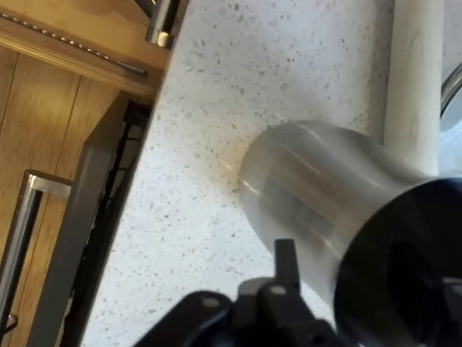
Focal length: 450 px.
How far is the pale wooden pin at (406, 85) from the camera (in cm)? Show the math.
True size ≈ 3.2 cm
Edges: (387, 85), (441, 87)
Size in pixels = √((441 − 387)² + (87 − 85)²) = 54 px
Depth = focal length × true size / size in pixels = 450 × 3.2 / 54 = 26.7 cm
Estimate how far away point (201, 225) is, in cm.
29.7
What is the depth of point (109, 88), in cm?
110.9
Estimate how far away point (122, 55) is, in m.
0.517
